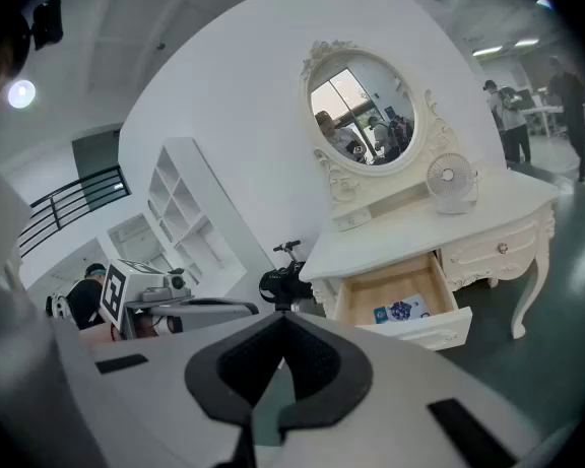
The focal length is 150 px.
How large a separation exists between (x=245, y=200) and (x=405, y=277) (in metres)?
1.064

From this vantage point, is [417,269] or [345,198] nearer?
[417,269]

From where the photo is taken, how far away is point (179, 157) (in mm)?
893

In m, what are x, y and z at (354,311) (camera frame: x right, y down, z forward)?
(0.212, 0.259, 0.464)

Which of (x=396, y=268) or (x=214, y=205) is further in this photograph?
(x=214, y=205)

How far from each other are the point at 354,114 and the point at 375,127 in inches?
4.59

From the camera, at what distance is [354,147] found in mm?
672

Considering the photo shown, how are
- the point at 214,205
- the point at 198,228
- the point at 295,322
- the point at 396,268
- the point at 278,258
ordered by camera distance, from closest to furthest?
the point at 295,322
the point at 396,268
the point at 214,205
the point at 278,258
the point at 198,228

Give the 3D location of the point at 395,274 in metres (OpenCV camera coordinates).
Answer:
(0.375, 0.144, 0.489)

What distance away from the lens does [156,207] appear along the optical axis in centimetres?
124.4

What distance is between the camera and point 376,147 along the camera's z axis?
0.640 meters

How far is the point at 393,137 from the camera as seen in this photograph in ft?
1.938

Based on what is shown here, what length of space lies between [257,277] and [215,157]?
0.969 m

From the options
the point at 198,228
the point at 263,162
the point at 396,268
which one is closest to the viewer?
the point at 396,268

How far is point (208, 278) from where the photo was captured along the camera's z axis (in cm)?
146.6

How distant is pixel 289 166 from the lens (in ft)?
2.830

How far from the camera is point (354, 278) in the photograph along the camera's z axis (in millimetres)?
570

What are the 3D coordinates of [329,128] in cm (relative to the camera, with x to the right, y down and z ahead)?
(18.6, -52.7, 67.6)

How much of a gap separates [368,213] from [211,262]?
159.8 cm

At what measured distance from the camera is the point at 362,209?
0.659 meters

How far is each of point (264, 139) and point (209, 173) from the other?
0.534 meters

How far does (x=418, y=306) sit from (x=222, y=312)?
490mm
